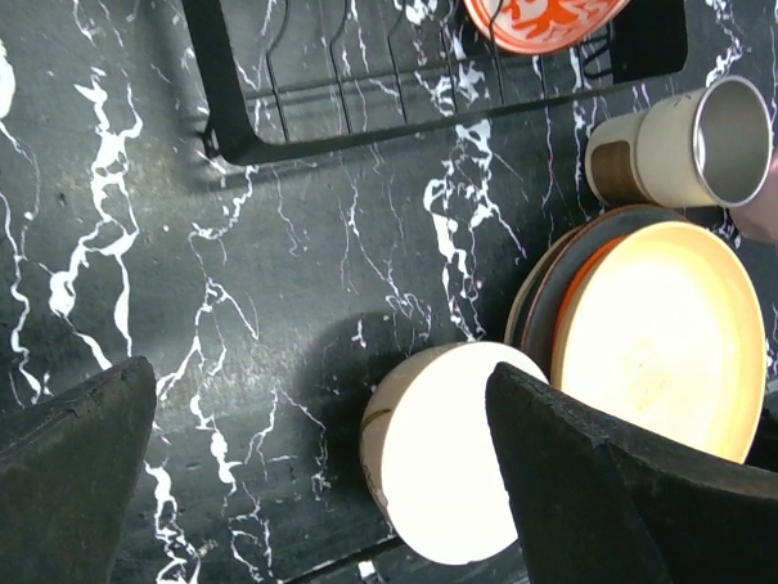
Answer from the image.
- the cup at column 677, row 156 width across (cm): 6.7
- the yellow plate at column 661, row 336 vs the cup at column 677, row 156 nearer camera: cup
